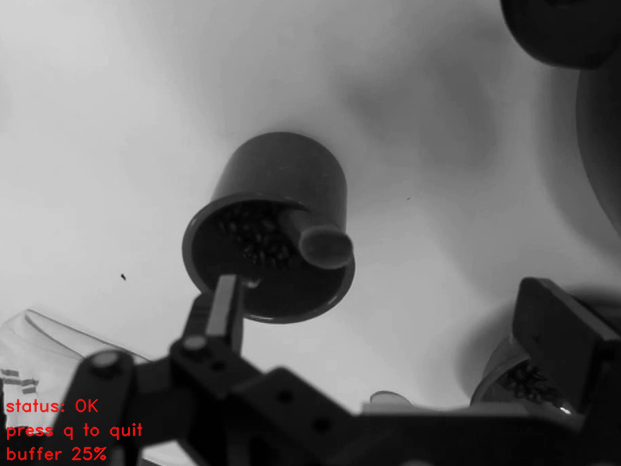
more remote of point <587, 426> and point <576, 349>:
point <576, 349>
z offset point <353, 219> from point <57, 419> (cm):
25.9
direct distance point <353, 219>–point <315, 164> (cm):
7.6
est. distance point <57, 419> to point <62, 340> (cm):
41.3
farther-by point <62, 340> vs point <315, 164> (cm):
17.0
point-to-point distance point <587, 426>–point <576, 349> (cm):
5.0
